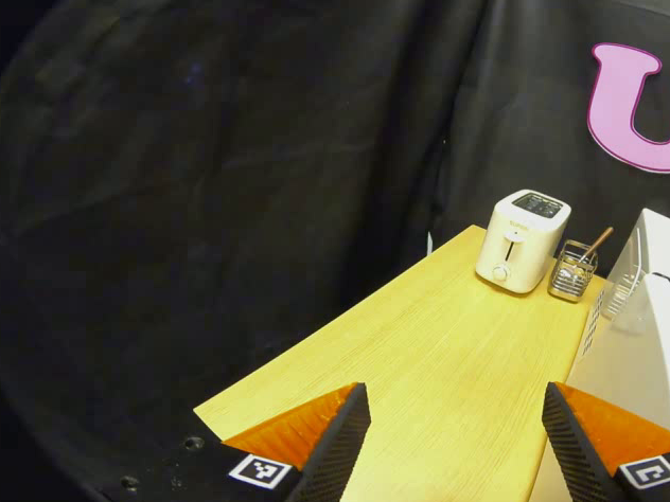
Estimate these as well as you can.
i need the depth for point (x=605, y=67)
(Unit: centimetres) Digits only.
45.3
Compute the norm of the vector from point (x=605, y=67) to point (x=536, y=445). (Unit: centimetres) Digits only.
82.2
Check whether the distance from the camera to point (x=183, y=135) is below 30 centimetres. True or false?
false
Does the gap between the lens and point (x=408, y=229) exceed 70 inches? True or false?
false
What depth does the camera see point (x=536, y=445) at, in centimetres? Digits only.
26.8
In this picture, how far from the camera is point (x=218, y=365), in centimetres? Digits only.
57.0
